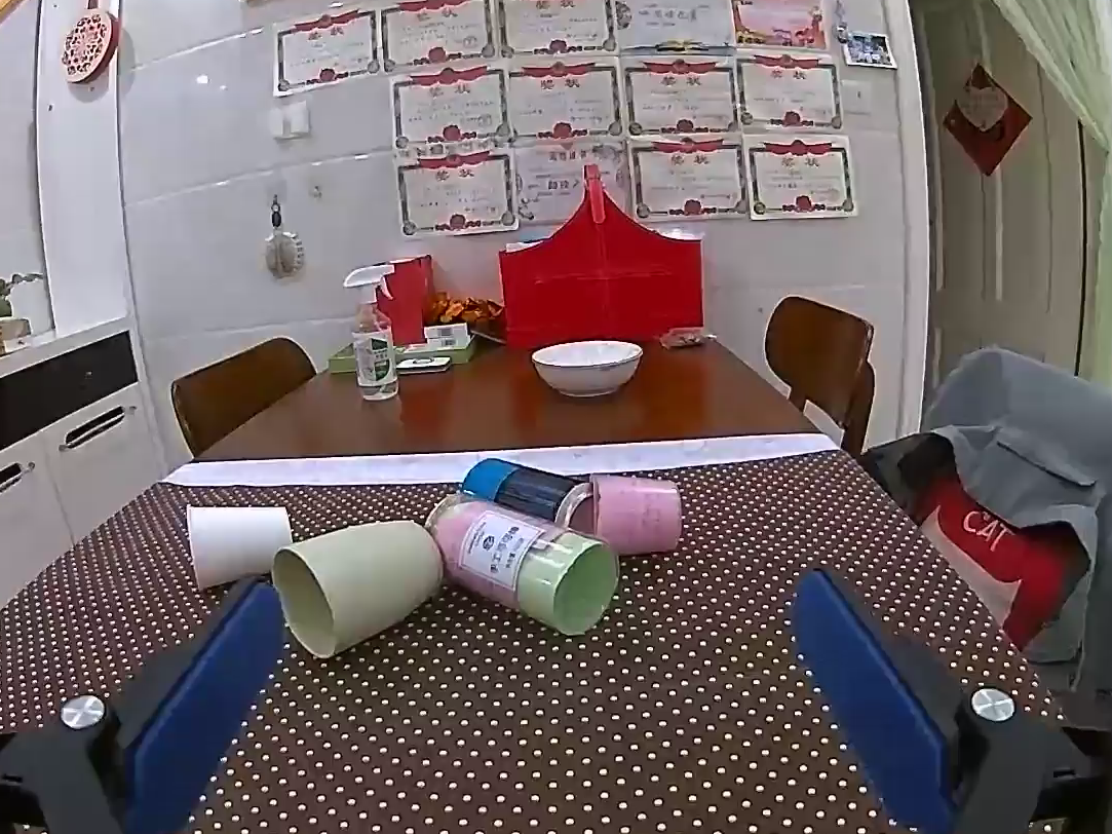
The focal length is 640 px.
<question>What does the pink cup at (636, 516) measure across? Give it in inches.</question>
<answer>It measures about 3.2 in.</answer>
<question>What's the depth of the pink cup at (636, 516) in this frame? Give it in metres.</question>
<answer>The camera is 0.467 m from the pink cup at (636, 516).</answer>
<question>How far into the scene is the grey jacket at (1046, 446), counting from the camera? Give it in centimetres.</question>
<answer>That's 55.3 cm.</answer>
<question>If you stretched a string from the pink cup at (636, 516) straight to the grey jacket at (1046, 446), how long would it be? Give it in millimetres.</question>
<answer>Somewhere around 516 mm.</answer>
